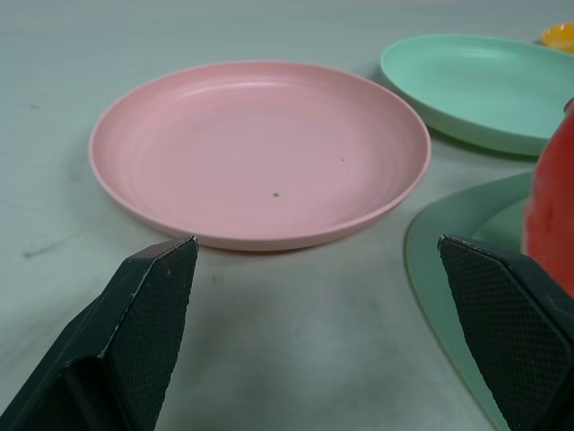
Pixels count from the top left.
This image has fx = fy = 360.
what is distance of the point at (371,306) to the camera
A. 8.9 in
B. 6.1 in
B.
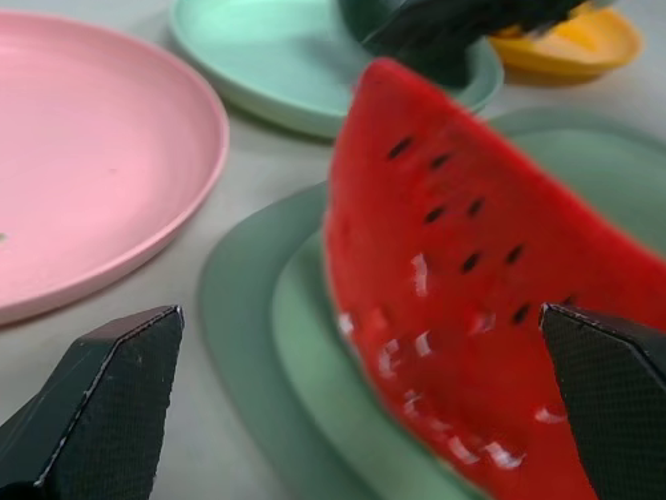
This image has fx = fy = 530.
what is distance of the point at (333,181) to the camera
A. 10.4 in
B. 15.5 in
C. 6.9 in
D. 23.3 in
C.
